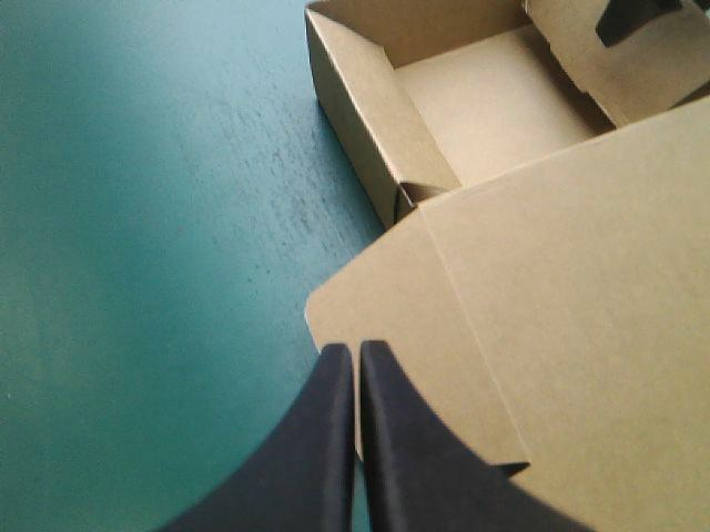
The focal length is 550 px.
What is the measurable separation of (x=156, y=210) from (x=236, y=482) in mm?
445

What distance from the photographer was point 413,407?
8.8cm

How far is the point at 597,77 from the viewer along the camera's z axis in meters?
0.48

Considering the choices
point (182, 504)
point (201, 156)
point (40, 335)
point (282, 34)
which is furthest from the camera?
point (282, 34)

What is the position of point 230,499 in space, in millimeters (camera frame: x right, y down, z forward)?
(-14, 31, 65)

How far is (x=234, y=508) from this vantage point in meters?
0.06

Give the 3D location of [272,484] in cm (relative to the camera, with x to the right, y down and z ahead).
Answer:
(-1.0, 3.0, 6.8)

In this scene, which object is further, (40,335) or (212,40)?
(212,40)

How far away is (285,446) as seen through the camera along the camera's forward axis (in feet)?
0.26

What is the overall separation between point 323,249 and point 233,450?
0.550 ft

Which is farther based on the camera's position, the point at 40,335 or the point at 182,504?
the point at 40,335

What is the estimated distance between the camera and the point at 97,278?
17.85 inches

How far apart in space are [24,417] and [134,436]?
0.08 meters

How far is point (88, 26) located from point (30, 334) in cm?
34.2

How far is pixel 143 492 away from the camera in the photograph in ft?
1.24

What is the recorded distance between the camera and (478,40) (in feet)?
1.84

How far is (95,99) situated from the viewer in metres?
0.54

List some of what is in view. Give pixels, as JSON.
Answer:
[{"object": "lid", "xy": [555, 320]}]
